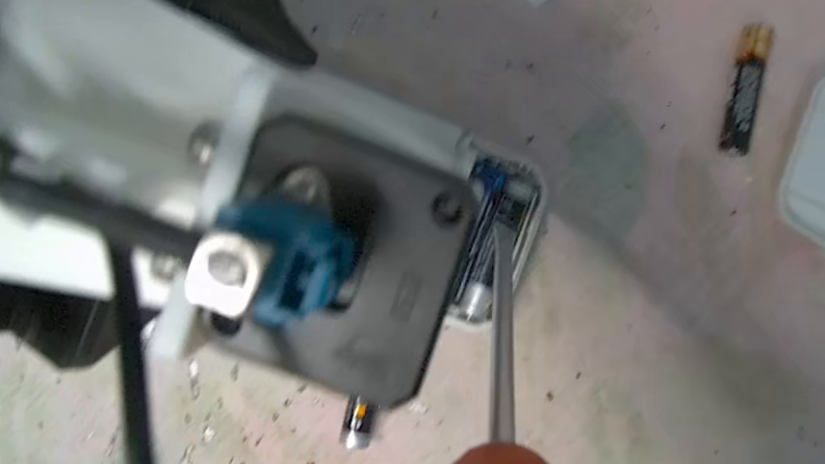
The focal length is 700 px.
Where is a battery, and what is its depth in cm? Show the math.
Position in the image: (756, 40)
Opposite edges: (732, 154), (759, 23)
Apparent size = sqrt((759 - 732)^2 + (154 - 23)^2) = 134 px
Actual size ≈ 4.5 cm
Depth = focal length * actual size / apparent size = 700 * 4.5 / 134 = 23.5 cm
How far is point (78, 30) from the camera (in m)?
0.111
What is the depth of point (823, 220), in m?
0.253
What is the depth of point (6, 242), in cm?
11.0
